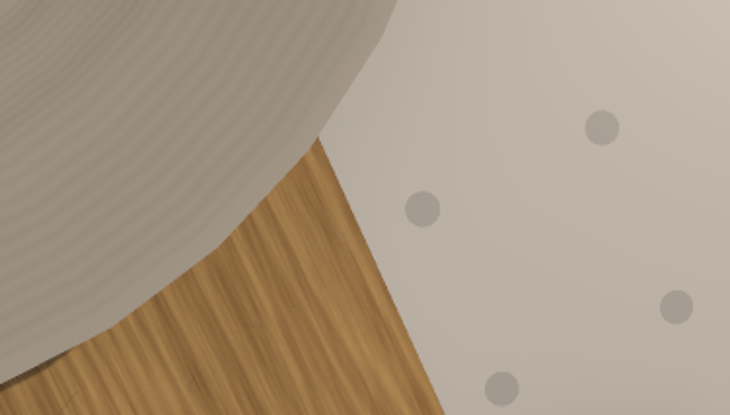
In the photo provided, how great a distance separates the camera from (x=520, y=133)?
0.177 m

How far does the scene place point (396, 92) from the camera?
0.574 ft

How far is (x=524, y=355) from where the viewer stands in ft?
0.580

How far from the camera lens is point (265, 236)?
0.173m

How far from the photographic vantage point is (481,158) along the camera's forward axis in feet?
0.578

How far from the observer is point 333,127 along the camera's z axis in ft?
0.571

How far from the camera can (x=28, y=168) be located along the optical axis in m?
0.159
